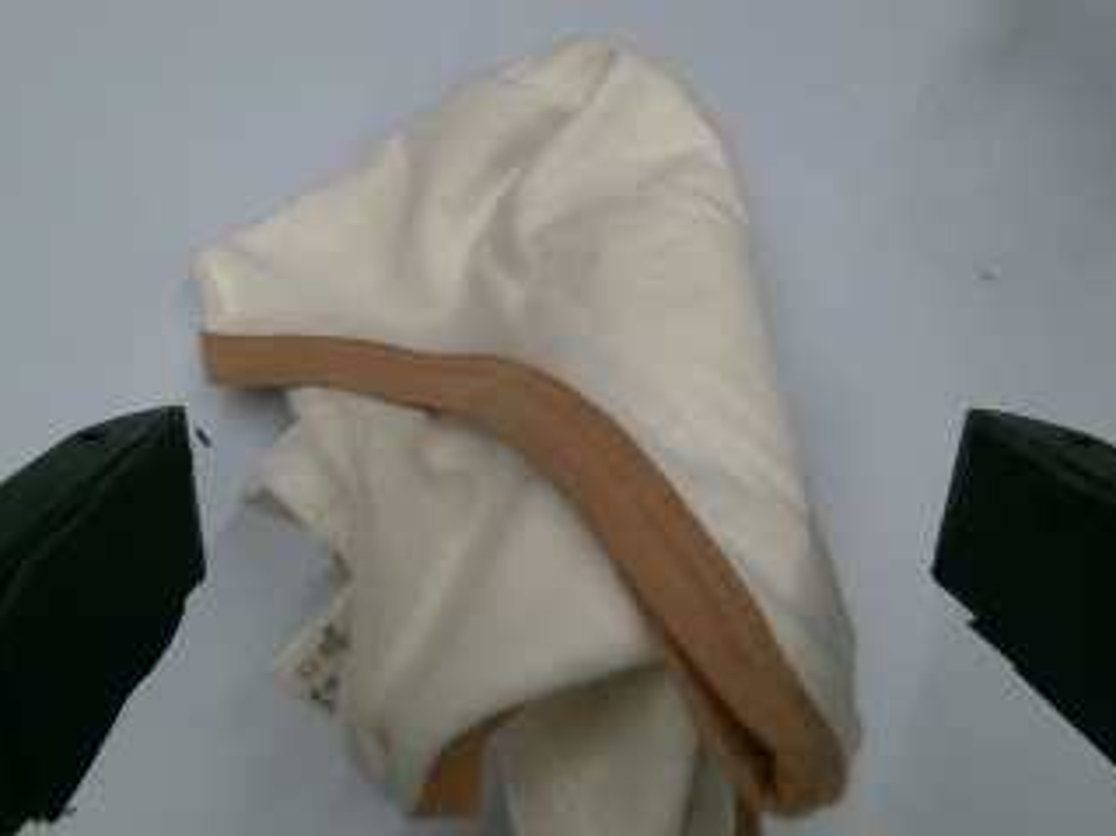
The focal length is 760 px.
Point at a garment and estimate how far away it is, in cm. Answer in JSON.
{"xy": [491, 306], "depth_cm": 13.9}
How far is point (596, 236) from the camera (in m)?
0.131
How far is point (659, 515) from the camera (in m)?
0.097
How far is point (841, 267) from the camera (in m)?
0.186
